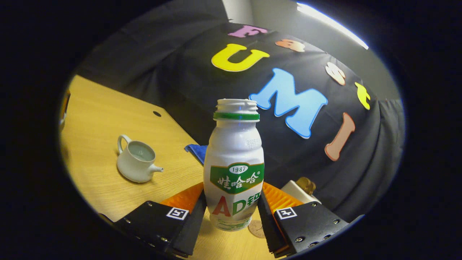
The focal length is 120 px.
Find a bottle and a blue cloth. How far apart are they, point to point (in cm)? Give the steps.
Bottle: pixel (233, 163), depth ≈ 8.0 cm
Blue cloth: pixel (197, 150), depth ≈ 44.1 cm
Offset in the image plane ≈ 14.6 cm
Depth offset = 44.1 - 8.0 = 36.1 cm
Straight-line distance = sqrt(offset in the image plane^2 + depth offset^2) = sqrt(14.6^2 + 36.1^2) = 38.9 cm
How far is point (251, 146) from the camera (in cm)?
8.6
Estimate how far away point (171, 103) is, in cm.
62.9
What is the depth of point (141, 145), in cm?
16.3
